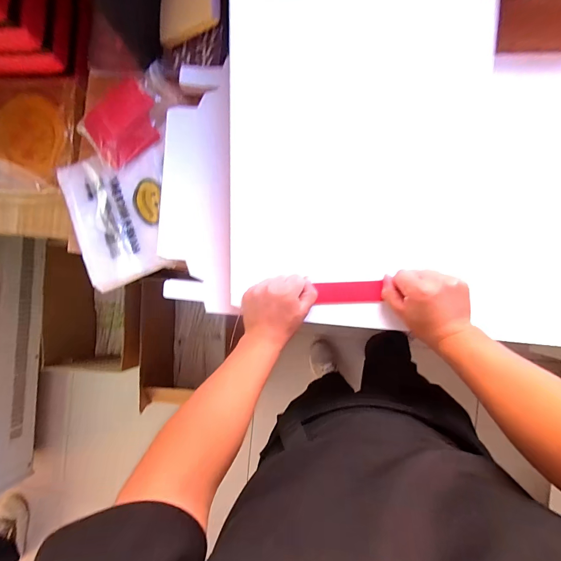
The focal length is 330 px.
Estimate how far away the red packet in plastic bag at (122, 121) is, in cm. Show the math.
Edge pixels: (92, 147), (174, 80)
Real size ~ 16.1 cm
Apparent size = sqrt((174 - 92)**2 + (147 - 80)**2) = 106 px
Depth = focal length * real size / apparent size = 330 * 16.1 / 106 = 50.1 cm
